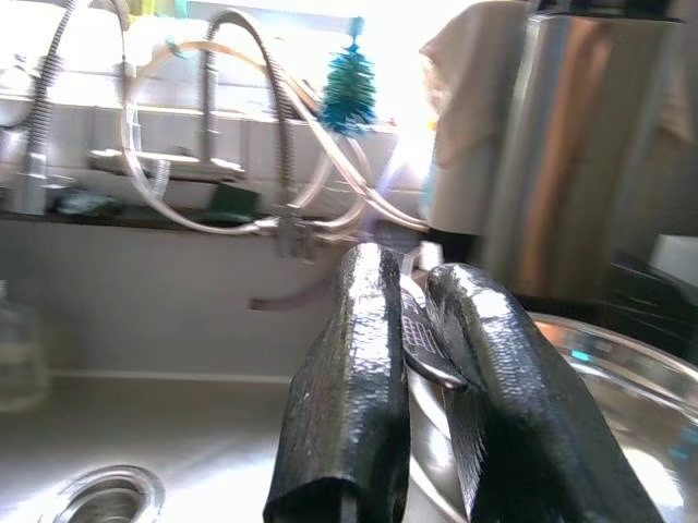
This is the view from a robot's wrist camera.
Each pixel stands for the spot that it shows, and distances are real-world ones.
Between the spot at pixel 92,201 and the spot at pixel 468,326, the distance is 59.8 cm.
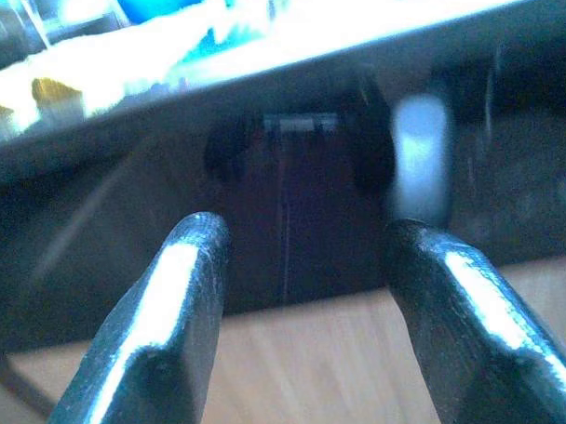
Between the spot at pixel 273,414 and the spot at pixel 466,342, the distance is 26.7 cm.
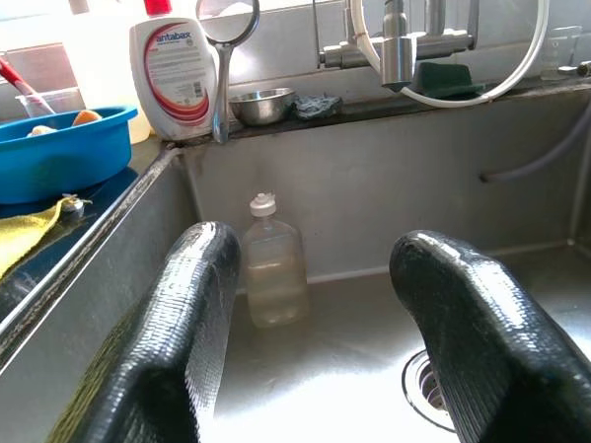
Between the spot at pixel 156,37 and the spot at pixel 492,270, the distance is 46.4 cm.
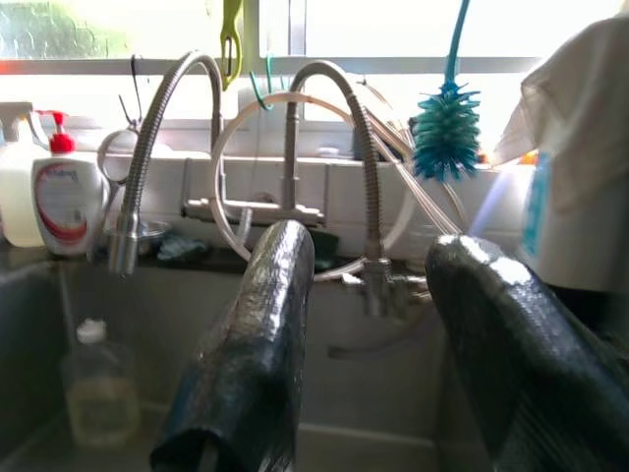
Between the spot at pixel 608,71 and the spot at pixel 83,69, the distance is 62.8 cm.
